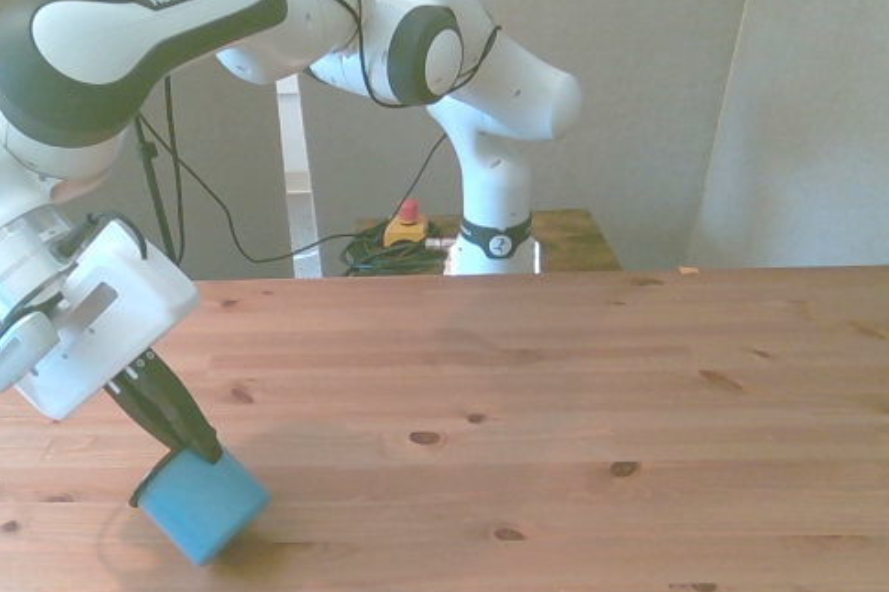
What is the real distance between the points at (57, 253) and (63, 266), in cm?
1.0
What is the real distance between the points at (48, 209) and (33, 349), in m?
0.113
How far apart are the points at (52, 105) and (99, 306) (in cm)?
13.6
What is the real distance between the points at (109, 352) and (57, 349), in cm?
5.3
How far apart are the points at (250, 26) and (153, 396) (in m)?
0.311
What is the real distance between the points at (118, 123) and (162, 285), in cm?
11.3
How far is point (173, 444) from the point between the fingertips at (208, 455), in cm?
2.8
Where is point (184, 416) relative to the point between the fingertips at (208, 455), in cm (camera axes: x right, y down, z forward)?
-1.3, -3.3, -2.0
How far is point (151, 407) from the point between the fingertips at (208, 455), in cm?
6.0
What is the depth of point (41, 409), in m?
0.580
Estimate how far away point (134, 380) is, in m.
0.533
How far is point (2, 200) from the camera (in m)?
0.489
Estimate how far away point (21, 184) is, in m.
0.508
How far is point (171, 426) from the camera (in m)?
0.545
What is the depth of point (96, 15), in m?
0.466
